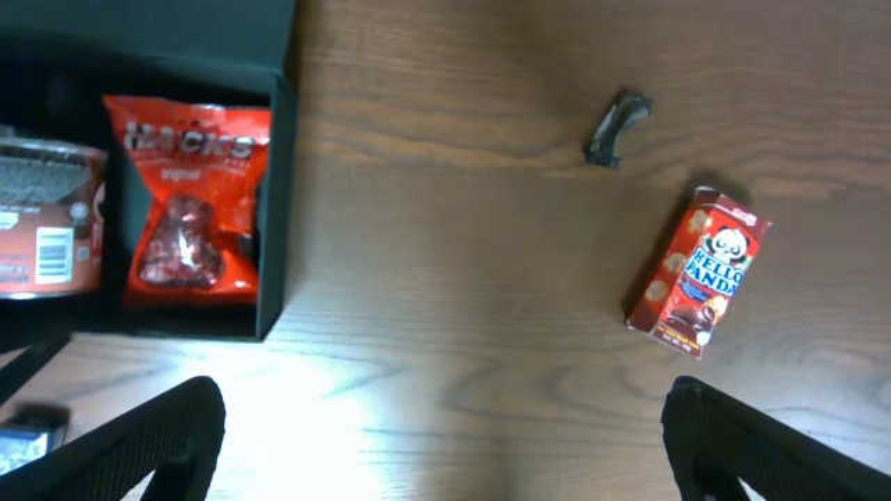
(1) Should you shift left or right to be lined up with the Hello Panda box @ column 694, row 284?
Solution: right
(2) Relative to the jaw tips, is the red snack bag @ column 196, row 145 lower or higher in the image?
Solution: higher
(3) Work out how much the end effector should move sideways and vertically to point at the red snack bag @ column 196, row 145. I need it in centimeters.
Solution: 17.6cm left, 0.5cm up
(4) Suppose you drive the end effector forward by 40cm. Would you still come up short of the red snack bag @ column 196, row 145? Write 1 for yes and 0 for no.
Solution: 0
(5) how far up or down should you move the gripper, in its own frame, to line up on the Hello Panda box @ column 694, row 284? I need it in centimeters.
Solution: 12.6cm down
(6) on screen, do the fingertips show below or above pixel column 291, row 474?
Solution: above
